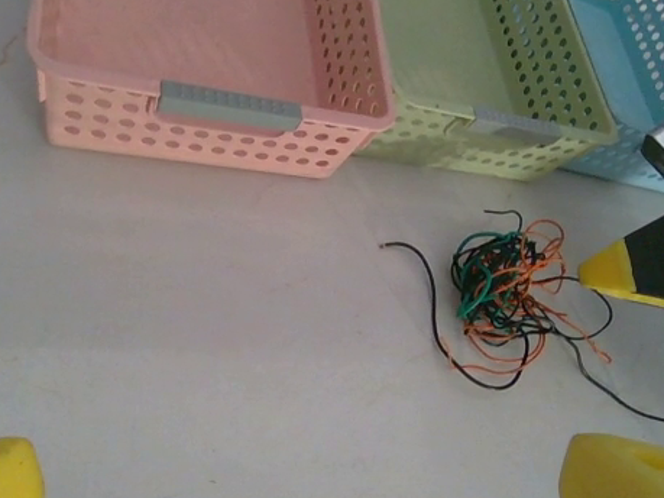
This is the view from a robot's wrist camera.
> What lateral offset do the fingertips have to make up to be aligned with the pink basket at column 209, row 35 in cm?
From here, 6.7 centimetres left.
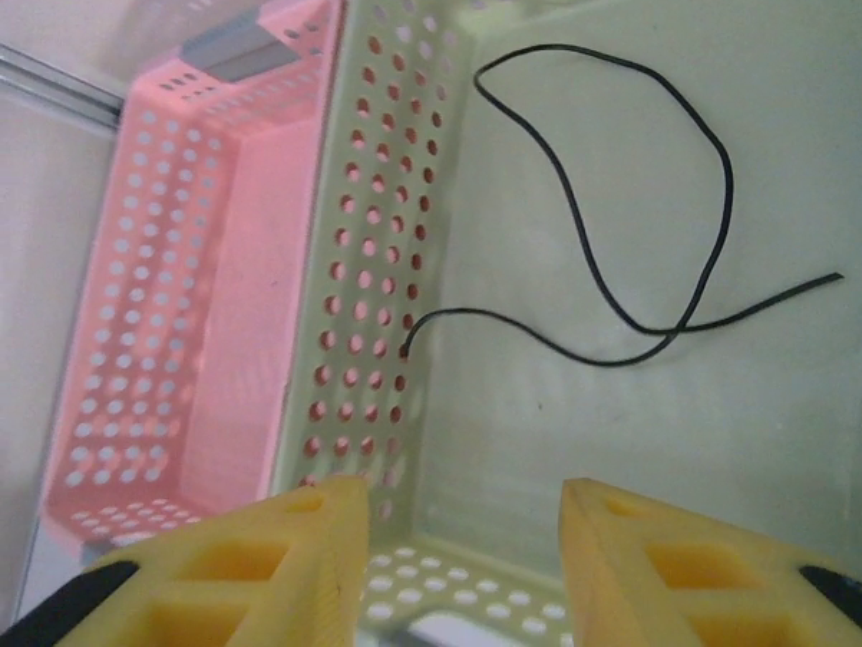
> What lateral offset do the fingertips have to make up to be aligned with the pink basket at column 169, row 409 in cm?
From here, 20.3 centimetres left.
